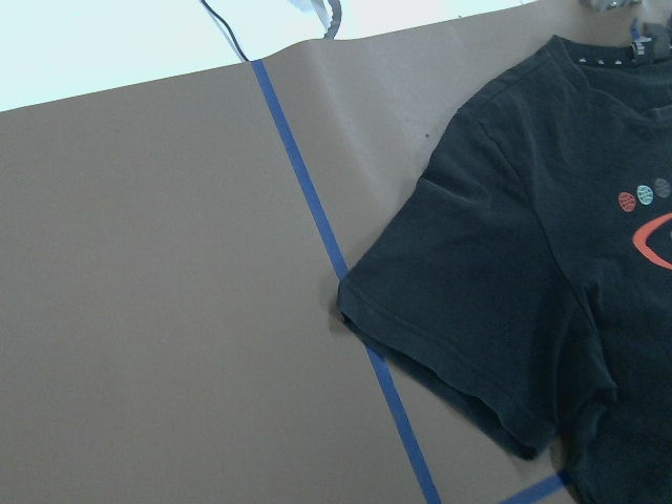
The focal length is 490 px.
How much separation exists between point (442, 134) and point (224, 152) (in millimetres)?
189

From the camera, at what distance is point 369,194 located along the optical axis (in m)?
0.405

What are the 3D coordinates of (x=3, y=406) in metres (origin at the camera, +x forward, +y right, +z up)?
(0.310, -0.213, -0.097)

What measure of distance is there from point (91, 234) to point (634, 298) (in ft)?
1.415

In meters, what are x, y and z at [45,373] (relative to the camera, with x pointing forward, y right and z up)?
(0.321, -0.192, -0.078)

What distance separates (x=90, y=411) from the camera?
31.7 centimetres

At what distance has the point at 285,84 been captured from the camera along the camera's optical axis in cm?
42.9

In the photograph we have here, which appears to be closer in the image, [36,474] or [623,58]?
[36,474]

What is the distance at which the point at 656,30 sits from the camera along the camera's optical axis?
51.7 centimetres

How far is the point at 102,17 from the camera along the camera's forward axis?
555mm

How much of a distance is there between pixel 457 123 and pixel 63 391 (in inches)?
14.63

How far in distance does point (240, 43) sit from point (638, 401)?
1.750ft

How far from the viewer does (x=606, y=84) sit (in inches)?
18.93

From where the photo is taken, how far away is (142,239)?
0.362m

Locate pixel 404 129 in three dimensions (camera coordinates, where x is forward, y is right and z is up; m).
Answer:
(0.433, 0.060, 0.111)

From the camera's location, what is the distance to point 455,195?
0.407 metres

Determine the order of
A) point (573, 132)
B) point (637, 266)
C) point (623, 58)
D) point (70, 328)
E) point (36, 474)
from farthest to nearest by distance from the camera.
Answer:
point (623, 58), point (573, 132), point (637, 266), point (70, 328), point (36, 474)

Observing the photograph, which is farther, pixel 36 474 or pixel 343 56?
pixel 343 56

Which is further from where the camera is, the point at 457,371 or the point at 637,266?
the point at 637,266

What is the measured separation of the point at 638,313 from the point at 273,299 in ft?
0.974

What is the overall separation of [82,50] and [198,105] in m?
0.229

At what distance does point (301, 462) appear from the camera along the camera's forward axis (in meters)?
0.324

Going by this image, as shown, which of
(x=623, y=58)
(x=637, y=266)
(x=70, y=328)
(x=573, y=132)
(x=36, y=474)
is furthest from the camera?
(x=623, y=58)
